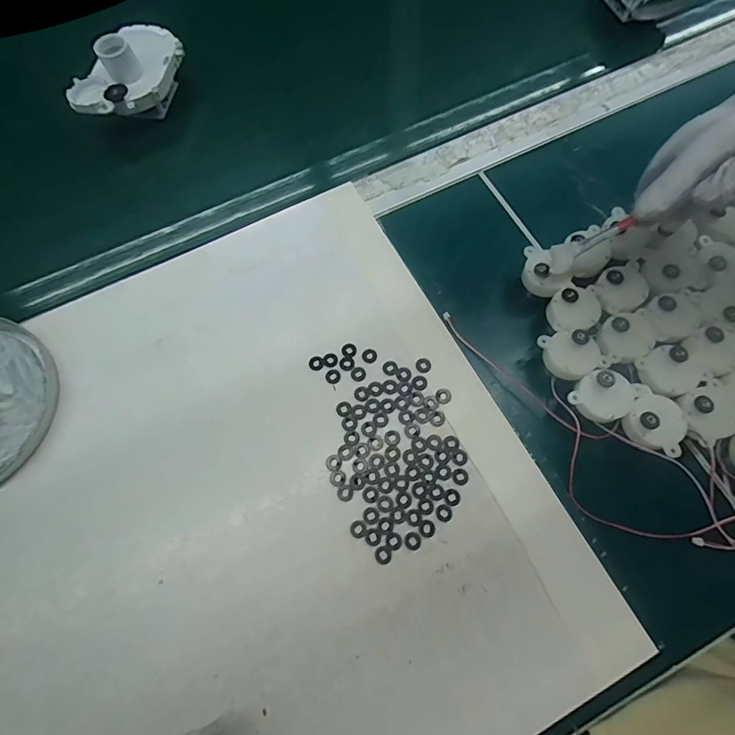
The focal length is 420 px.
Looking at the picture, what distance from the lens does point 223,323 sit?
31.6 centimetres

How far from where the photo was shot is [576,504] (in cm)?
26.5

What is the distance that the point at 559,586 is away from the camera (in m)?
0.25

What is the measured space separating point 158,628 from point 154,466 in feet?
0.31

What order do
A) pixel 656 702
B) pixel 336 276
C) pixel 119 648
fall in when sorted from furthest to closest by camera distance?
pixel 336 276
pixel 119 648
pixel 656 702

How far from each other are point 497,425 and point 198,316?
0.23 metres

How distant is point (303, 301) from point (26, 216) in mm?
2076

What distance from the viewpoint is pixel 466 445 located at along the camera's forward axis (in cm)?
27.9

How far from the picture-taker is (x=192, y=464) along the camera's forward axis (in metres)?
0.28

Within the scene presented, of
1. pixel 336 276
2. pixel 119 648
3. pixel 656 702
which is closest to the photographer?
pixel 656 702

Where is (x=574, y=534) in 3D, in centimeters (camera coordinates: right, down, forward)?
(12.7, 10.3, 25.9)

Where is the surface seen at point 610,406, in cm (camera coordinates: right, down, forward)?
(14.9, 2.4, 25.9)

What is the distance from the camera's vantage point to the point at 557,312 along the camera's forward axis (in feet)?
0.93

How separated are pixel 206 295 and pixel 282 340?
2.76 inches

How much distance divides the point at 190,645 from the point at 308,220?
0.984 ft

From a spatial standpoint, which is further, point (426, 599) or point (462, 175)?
point (462, 175)

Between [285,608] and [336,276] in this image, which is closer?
[285,608]

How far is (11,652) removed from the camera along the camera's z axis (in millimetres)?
246

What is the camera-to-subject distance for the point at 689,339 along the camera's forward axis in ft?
0.90

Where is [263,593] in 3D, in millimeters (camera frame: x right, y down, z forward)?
(-63, 137, 256)

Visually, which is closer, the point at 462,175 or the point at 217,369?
the point at 217,369

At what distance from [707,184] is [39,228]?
228.6 cm

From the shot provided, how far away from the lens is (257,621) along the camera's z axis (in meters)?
0.25
